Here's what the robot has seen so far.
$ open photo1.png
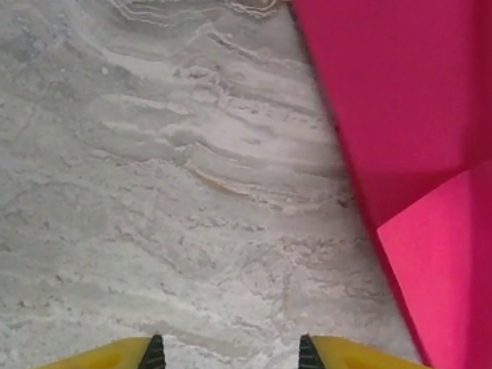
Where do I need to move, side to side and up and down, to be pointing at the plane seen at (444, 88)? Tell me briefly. 0.081m right and 0.014m up to line up with the plane seen at (444, 88).
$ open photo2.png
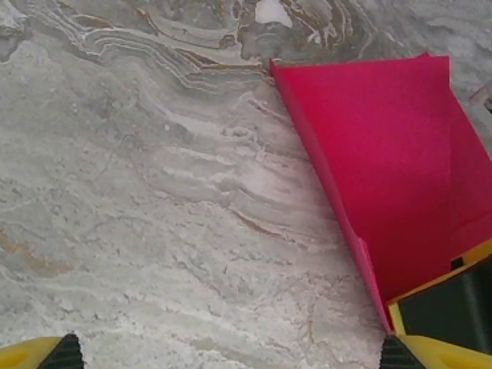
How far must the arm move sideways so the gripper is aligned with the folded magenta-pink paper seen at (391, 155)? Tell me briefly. 0.084m right to line up with the folded magenta-pink paper seen at (391, 155).
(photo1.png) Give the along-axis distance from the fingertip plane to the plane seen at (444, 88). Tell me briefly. It's 0.125m.
